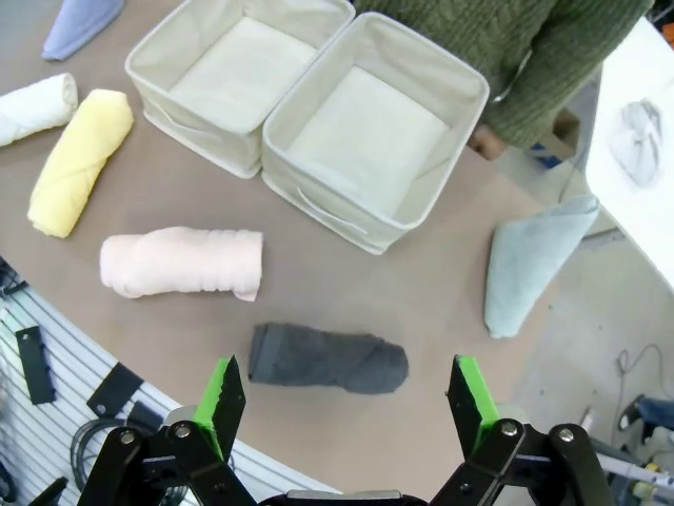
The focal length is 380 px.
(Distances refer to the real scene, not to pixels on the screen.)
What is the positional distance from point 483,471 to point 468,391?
41 mm

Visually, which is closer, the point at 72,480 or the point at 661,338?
the point at 72,480

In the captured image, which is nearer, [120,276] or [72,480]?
[120,276]

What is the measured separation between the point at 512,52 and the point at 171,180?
1.818 ft

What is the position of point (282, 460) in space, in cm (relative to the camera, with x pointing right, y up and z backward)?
(-8.0, -28.5, -49.8)

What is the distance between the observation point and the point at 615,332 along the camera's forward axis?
1732 mm

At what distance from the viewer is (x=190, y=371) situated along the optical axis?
0.493m

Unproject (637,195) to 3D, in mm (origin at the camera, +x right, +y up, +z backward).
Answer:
(744, 165, -733)

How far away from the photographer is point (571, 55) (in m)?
0.406

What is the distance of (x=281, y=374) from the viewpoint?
0.449 meters

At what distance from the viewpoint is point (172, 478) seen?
9.0 centimetres

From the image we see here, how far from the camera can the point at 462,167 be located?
618 mm

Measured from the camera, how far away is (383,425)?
533 millimetres

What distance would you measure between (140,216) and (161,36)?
26.4cm

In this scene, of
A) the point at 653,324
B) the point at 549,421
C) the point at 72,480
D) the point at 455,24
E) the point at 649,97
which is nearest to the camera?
the point at 455,24

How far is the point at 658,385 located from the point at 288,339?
2.637 meters

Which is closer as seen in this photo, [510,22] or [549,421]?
[510,22]

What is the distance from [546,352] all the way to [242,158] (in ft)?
5.521

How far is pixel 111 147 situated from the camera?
1.566 feet

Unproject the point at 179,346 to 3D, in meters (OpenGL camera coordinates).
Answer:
(-0.221, -0.117, -0.495)

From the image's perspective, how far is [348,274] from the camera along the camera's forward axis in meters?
0.555

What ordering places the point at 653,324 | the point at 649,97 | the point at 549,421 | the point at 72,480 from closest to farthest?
1. the point at 72,480
2. the point at 649,97
3. the point at 549,421
4. the point at 653,324

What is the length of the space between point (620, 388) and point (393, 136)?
211.1 cm
